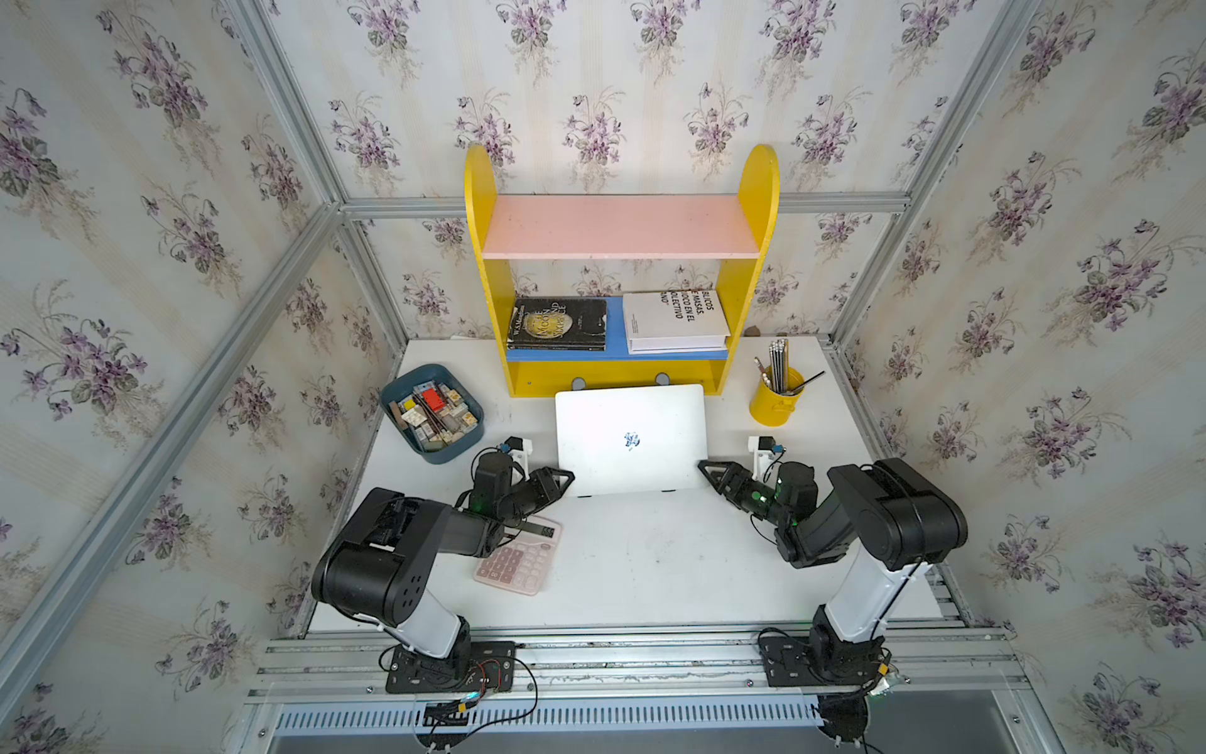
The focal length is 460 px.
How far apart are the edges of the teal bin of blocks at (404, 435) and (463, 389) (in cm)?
16.1
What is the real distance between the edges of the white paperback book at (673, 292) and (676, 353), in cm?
15.4
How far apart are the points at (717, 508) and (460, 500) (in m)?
0.50
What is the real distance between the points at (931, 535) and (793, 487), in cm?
25.7
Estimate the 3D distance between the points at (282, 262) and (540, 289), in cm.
53.9
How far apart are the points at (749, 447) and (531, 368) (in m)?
0.56
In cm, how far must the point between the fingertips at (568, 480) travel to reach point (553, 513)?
7.2
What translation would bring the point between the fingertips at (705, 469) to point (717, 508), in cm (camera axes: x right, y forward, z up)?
2.3, -0.7, -7.7
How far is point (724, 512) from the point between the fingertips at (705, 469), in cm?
9.1
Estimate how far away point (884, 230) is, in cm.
103.4
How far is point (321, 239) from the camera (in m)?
0.87
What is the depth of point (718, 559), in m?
0.87
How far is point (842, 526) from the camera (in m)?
0.62
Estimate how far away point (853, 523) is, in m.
0.55
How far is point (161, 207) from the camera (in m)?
0.60
